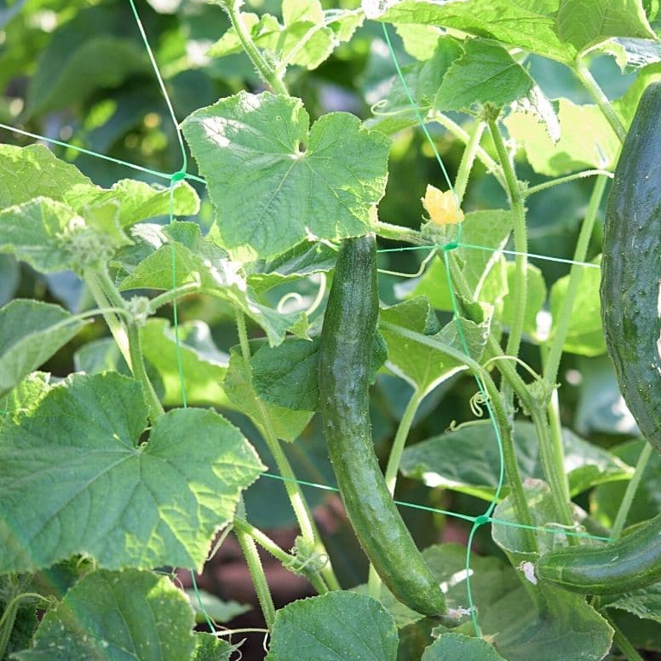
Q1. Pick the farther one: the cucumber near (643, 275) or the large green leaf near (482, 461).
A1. The large green leaf is further.

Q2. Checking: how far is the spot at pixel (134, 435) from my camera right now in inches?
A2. I'd say 35.4 inches.

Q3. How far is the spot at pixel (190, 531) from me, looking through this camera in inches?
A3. 33.5 inches from the camera.

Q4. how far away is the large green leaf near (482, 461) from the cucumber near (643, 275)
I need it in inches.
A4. Roughly 13.6 inches in a straight line.

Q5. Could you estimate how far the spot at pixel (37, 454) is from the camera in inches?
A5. The camera is 34.9 inches from the spot at pixel (37, 454).

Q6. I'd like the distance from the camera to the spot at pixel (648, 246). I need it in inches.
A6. Depth: 36.1 inches.

